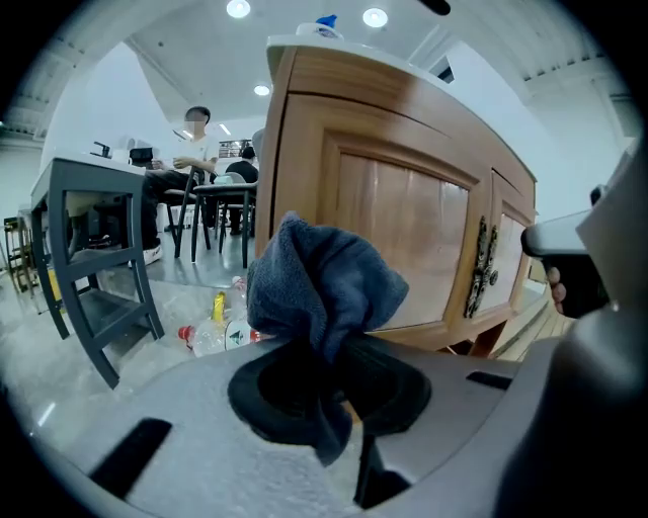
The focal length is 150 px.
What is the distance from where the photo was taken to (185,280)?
56.1 centimetres

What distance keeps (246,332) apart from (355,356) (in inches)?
12.86

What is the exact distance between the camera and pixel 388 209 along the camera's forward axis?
0.446 ft

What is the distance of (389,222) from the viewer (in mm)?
139

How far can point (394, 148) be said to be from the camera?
11.8 centimetres

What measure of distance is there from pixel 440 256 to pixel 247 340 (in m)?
0.382

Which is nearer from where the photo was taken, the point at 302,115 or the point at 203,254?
the point at 302,115

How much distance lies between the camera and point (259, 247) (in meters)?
0.117

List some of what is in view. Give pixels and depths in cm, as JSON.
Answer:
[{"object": "cloth", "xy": [325, 283], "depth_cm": 9.0}]

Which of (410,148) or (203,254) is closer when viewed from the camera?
(410,148)

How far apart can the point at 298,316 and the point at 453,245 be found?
19.3 cm

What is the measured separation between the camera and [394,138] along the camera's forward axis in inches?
4.47

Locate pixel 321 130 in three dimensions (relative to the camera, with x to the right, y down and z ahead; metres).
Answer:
(-0.003, -0.106, 0.105)

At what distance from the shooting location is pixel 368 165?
0.124 m

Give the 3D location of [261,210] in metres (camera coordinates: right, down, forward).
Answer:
(-0.050, -0.037, 0.112)

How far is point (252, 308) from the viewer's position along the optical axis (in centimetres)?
8.3

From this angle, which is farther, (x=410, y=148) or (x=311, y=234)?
(x=410, y=148)

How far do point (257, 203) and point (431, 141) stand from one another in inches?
7.20
